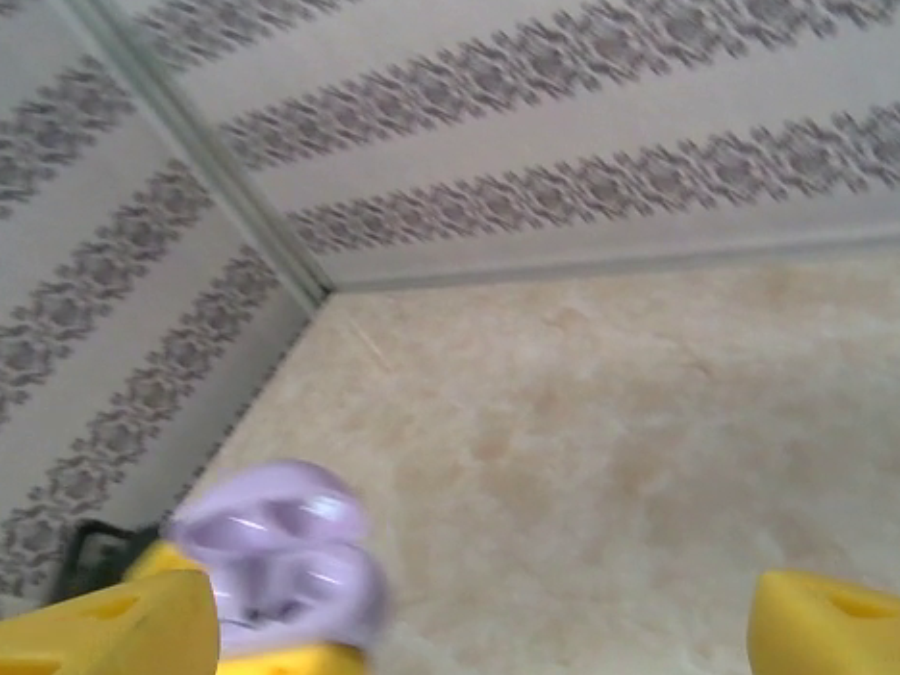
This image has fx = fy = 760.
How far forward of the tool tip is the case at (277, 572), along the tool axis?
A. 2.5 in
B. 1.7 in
A
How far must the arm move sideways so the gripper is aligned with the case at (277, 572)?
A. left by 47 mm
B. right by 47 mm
A
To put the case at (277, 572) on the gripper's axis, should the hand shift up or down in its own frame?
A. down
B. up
A
